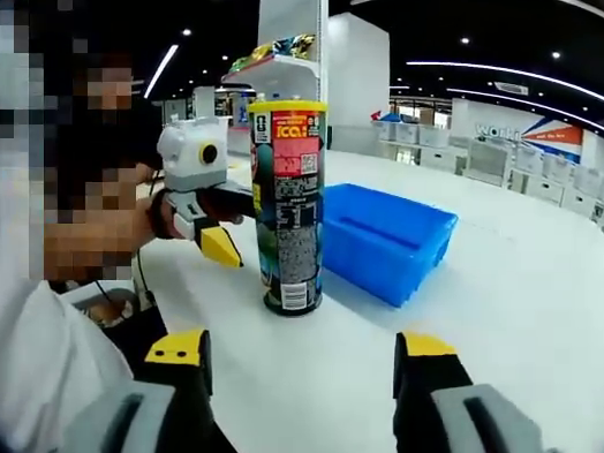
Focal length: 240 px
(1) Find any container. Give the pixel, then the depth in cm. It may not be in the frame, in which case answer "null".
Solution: (288, 205), 19.4 centimeters
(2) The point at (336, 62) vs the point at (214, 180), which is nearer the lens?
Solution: the point at (214, 180)
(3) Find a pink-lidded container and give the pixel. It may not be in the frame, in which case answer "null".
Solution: null
